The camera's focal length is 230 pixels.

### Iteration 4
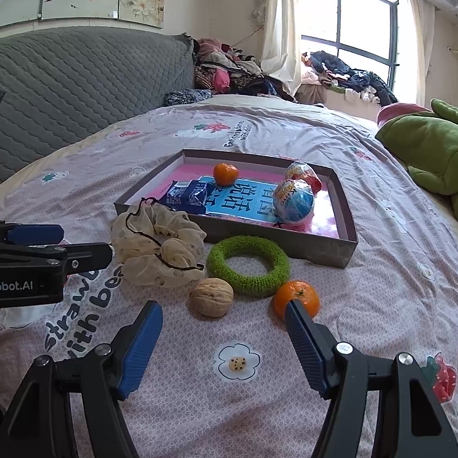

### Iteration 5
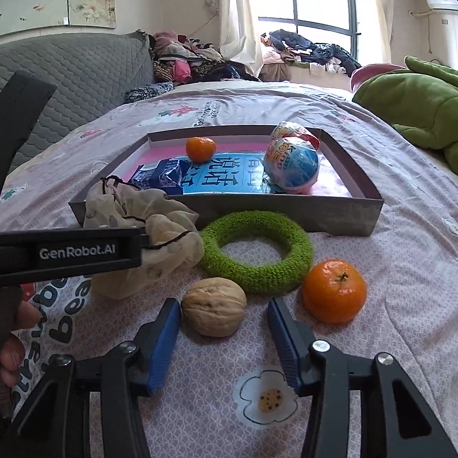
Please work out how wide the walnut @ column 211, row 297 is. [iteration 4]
roughly 3.6 centimeters
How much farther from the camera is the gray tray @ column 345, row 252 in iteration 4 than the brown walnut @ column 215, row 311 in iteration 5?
11.5 centimeters
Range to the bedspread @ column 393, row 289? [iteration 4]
roughly 20.1 centimeters
